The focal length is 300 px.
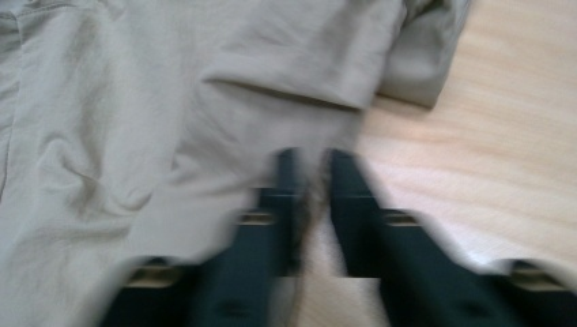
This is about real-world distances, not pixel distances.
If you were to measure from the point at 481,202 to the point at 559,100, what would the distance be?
9.2 centimetres

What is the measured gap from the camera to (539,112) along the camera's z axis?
0.17m

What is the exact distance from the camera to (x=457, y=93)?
0.18m

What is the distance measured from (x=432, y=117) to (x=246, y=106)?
0.11 metres

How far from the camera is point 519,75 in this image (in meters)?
0.18

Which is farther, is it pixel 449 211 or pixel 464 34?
pixel 464 34

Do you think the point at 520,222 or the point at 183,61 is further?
the point at 183,61

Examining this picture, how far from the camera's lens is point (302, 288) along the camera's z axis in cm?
11.8

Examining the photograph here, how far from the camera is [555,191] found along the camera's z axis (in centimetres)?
14.5

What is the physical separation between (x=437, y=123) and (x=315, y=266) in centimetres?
10.9

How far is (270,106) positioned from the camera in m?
0.13

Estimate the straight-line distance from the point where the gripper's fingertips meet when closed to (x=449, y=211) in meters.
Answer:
0.08

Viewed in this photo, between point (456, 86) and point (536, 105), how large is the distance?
4.5cm

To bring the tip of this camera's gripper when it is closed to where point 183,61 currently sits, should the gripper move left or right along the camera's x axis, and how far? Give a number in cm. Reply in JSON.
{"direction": "left", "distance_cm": 7.6}

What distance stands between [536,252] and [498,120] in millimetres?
74

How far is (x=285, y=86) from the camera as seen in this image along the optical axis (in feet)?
0.41

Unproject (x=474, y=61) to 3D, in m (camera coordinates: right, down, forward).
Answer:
(0.121, -0.066, 0.191)

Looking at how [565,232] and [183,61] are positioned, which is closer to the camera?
[565,232]

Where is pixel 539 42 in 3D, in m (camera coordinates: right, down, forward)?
(0.169, -0.081, 0.198)

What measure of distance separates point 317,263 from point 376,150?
0.07 meters

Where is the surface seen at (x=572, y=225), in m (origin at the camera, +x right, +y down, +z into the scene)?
(0.132, 0.029, 0.137)

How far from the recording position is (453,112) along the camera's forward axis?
0.560ft

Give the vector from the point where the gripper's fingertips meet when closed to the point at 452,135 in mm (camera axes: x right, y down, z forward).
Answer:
(82, -22, 50)

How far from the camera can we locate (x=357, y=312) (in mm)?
116
